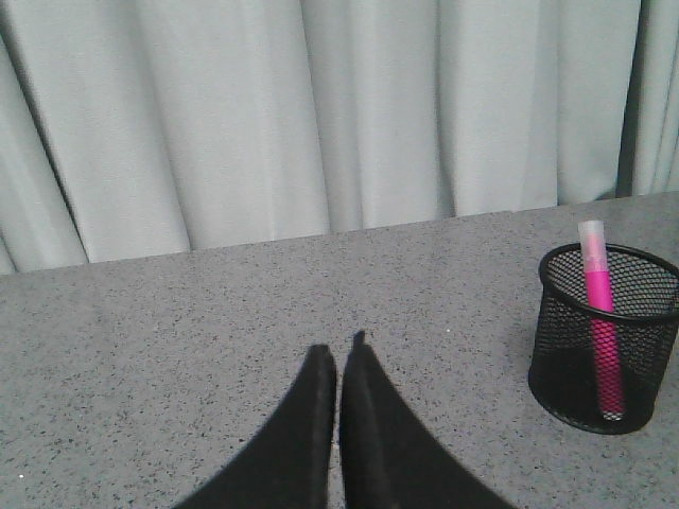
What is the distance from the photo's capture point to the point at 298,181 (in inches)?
22.08

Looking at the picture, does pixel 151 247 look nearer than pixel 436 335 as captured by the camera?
No

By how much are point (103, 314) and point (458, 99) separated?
0.420 metres

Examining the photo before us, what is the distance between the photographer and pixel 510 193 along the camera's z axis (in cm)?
62.2

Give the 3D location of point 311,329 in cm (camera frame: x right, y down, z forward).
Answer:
(-2.5, 8.3, 45.4)

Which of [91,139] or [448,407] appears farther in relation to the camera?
[91,139]

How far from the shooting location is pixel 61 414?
0.382 meters

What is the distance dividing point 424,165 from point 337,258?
0.148 meters

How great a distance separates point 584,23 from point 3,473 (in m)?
0.665

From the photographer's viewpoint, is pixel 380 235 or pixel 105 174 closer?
pixel 105 174

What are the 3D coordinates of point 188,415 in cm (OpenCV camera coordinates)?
(-10.8, 12.9, 37.4)

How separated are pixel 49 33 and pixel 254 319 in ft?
0.983

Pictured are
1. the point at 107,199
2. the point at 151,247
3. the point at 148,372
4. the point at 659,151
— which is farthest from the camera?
the point at 659,151

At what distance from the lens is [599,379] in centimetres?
32.9

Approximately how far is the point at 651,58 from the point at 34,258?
71.5 cm

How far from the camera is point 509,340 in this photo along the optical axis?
0.427 metres

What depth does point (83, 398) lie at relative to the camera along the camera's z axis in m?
0.395

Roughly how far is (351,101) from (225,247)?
21.4 cm

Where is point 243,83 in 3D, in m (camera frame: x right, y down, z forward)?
(-0.095, -0.148, 0.518)

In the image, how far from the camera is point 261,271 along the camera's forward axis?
53.9 centimetres

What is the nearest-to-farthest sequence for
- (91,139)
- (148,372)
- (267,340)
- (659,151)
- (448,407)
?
(448,407) → (148,372) → (267,340) → (91,139) → (659,151)

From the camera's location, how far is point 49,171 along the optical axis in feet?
1.705

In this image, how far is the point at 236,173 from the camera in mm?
564
